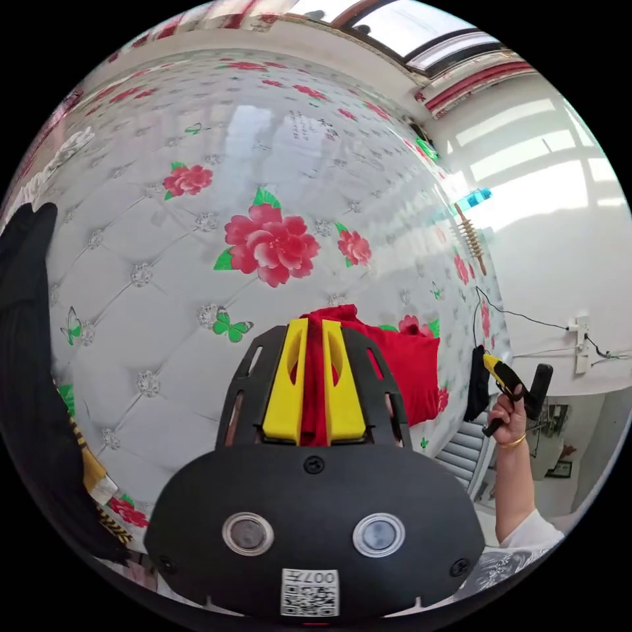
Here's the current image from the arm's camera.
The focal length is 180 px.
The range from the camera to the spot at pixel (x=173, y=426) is 16.2 cm.
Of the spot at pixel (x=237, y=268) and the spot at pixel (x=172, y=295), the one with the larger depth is the spot at pixel (x=237, y=268).
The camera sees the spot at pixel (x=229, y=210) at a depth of 22.2 cm.
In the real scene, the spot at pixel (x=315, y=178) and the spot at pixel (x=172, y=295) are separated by 32.6 cm, point to point.
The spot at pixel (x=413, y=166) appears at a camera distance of 55.4 cm.
